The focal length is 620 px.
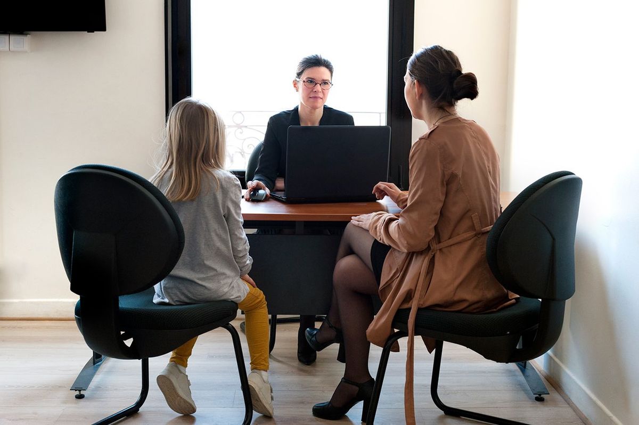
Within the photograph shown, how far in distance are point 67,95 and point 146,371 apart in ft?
5.33

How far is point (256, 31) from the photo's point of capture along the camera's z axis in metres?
3.20

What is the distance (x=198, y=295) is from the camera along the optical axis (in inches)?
72.4

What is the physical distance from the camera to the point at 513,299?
6.01 ft

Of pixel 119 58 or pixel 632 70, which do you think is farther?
pixel 119 58

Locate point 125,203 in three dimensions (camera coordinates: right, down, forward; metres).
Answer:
(-0.49, -0.02, 1.56)

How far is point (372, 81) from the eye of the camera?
10.7 ft

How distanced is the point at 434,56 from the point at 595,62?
70cm

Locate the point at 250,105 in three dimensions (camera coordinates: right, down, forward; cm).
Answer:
(-37, -57, 326)

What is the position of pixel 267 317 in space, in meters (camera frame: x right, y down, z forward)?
(-0.18, 0.35, 2.10)

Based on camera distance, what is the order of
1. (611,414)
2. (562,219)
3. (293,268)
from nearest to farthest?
(562,219)
(611,414)
(293,268)

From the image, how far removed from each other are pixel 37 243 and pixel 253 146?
122 cm

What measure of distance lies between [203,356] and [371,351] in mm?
747

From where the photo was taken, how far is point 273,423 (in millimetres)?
2076

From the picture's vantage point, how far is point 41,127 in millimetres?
3115

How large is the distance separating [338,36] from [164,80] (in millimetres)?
925

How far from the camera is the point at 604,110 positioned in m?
2.03

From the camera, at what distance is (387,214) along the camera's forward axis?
1.89 meters

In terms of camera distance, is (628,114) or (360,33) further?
(360,33)

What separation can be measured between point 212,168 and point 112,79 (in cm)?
152

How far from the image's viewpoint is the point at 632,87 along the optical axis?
6.03ft

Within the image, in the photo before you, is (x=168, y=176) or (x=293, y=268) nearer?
(x=168, y=176)

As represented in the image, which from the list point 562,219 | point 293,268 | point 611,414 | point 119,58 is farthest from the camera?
point 119,58
